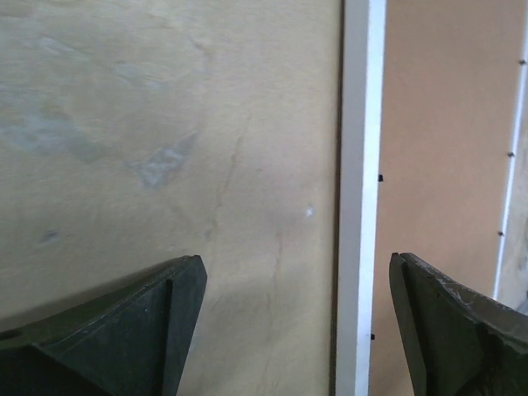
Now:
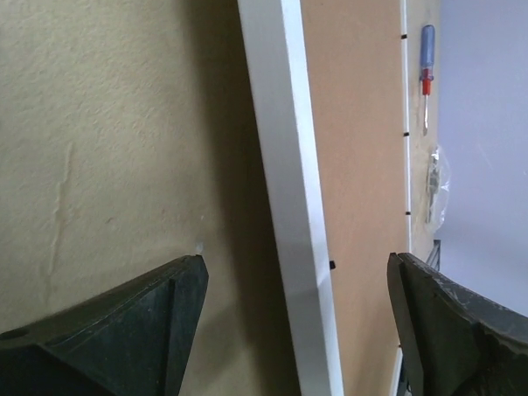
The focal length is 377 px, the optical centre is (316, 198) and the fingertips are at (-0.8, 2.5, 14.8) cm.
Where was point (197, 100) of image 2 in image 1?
[328, 100]
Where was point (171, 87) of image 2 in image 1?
[312, 87]
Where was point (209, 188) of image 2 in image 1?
[324, 167]
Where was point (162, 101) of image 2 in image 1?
[305, 96]
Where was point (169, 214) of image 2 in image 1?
[294, 178]
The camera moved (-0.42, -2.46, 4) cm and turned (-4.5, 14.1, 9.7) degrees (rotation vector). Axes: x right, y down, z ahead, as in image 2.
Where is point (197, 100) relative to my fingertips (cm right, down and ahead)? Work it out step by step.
Same point in image 1: (328, 100)
Lens distortion: small
Corrected for the turn = (328, 100) rotated by (4.5, -14.1, -9.7) degrees = (213, 72)
Shift in y = 72 - 100 = -28 px
Pixels from centre = 72 - 198 = -126 px
Depth = (focal length * move down - pixels from centre * move ahead) / shift = (377 * (-2.46) - (-126) * 4) / (-28) = (-927.42 - (-504)) / (-28) = -423.42 / (-28) = 15.1 cm
Right of the camera = (x - centre x) * depth / focal length = (197 - 316) * 15.1 / 377 = -4.8 cm
Down from the camera = (y - centre y) * depth / focal length = (100 - 198) * 15.1 / 377 = -3.9 cm
From the fingertips = (right, down, depth) - fingertips = (-4.8, -3.9, 15.1) - (-0.8, 2.5, 14.8) = (-4.0, -6.4, 0.3) cm
Between the fingers? no
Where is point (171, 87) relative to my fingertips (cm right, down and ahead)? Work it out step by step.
Same point in image 1: (312, 87)
Lens distortion: small
Corrected for the turn = (312, 87) rotated by (4.5, -14.1, -9.7) degrees = (193, 59)
Shift in y = 59 - 87 = -28 px
Pixels from centre = 59 - 198 = -139 px
Depth = (focal length * move down - pixels from centre * move ahead) / shift = (377 * (-2.46) - (-139) * 4) / (-28) = (-927.42 - (-556)) / (-28) = -371.42 / (-28) = 13.3 cm
Right of the camera = (x - centre x) * depth / focal length = (171 - 316) * 13.3 / 377 = -5.1 cm
Down from the camera = (y - centre y) * depth / focal length = (87 - 198) * 13.3 / 377 = -3.9 cm
From the fingertips = (right, down, depth) - fingertips = (-5.1, -3.9, 13.3) - (-0.8, 2.5, 14.8) = (-4.3, -6.4, -1.5) cm
Between the fingers? no
